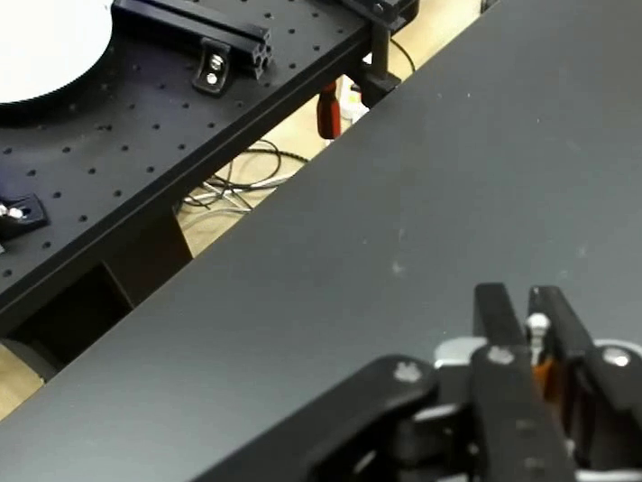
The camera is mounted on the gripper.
From the camera, how far is the surface at column 178, row 53? (in centimetres) A rough figure will do. Number only. 59
From the camera, how far is the surface at column 293, row 74? (in centimetres) A rough figure will do. Number only. 57
From the camera, how far is the surface at column 612, row 250? (in centimetres) A rough figure will do. Number only. 51
From the camera, how far is the surface at column 518, row 267? (in centimetres) A rough figure will do. Number only. 50
From the camera, how far is the surface at column 137, row 268? (in centimetres) A rough figure will do. Number only. 66
From the camera, how far is the surface at column 242, row 389? (in centimetres) A rough figure will do. Number only. 46
In three-dimensional space, how far apart are the surface at column 178, row 53 and the surface at column 518, row 267? (in centimetres) A rough figure will do. Number only. 34
From where this photo was taken, how far away is the surface at column 533, row 79? (in centimetres) A rough figure will do. Number only. 60
